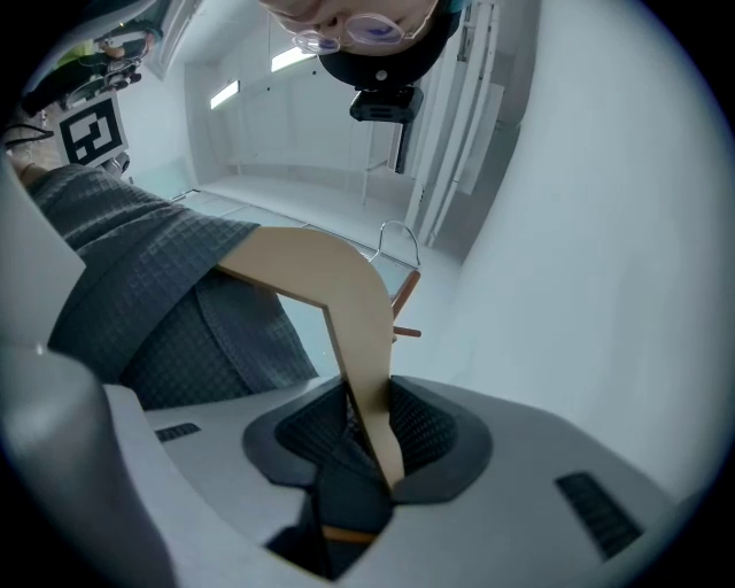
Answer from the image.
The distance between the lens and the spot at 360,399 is 9.9 centimetres.
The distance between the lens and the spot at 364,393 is 10.1 centimetres.
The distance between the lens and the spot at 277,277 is 9.2 centimetres.
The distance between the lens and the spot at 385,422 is 10.4 centimetres.
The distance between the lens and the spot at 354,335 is 10.1 centimetres.
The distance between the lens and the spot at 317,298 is 9.7 centimetres.
